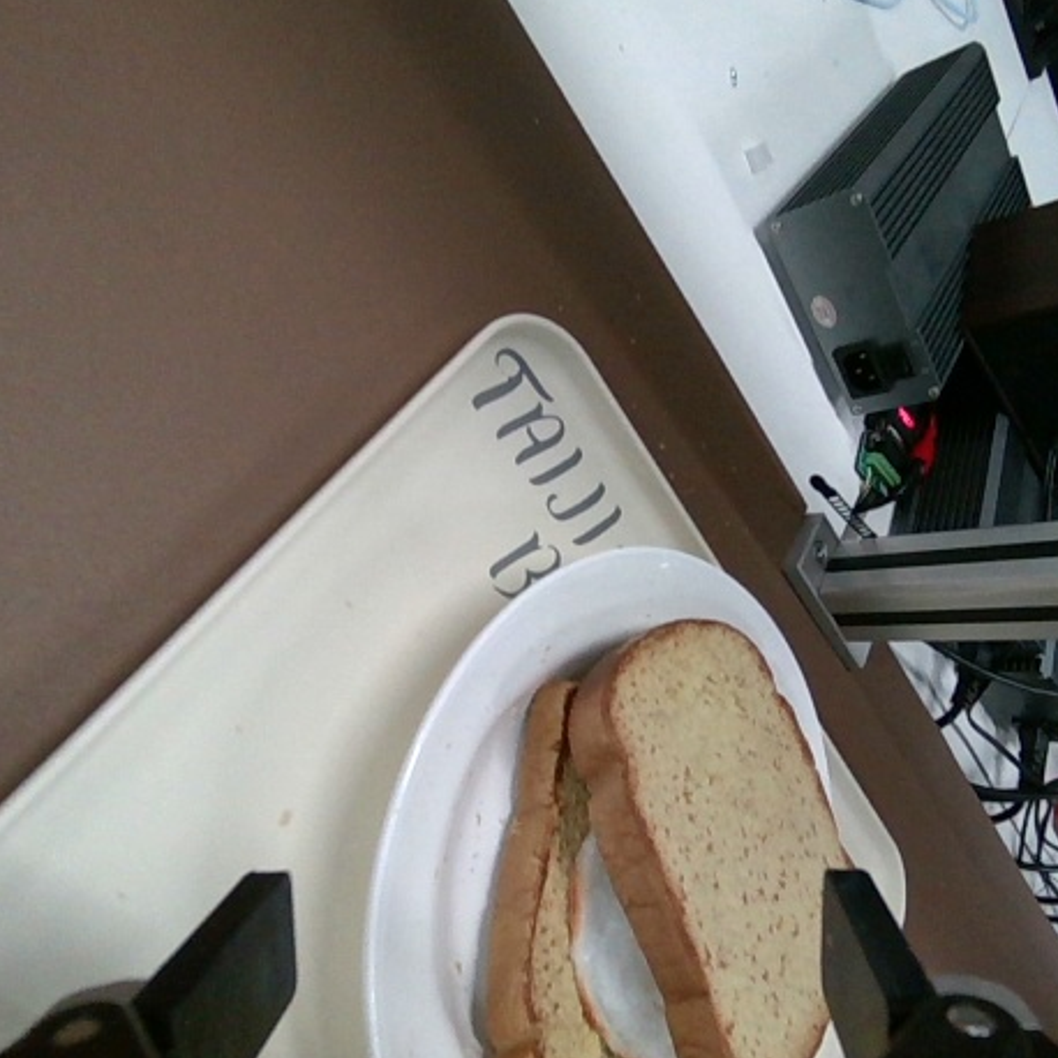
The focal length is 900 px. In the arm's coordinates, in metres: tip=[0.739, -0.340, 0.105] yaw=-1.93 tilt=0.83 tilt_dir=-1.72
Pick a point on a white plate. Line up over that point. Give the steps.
White plate: pixel (453, 795)
Where the gripper would land: (272, 805)
Gap right in the image ~ 0.054 m
Gap up in the image ~ -0.004 m
Image right, in the arm's axes = (cos(yaw), sin(yaw)) = (cos(-1.93), sin(-1.93)) = (-0.352, -0.936)
Image up, in the arm's axes = (-sin(yaw), cos(yaw)) = (0.936, -0.352)
Move = gap right * image right + gap up * image up = 0.054 * (-0.352, -0.936) + (-0.004) * (0.936, -0.352) = (-0.023, -0.049) m
New position = tip + move = (0.739, -0.340) + (-0.023, -0.049) = (0.716, -0.389) m
Length of the move = sqrt((-0.023)**2 + (-0.049)**2) = 0.054 m
Lined up already (within 0.02 m)? 0.054 >= 0.02, so no
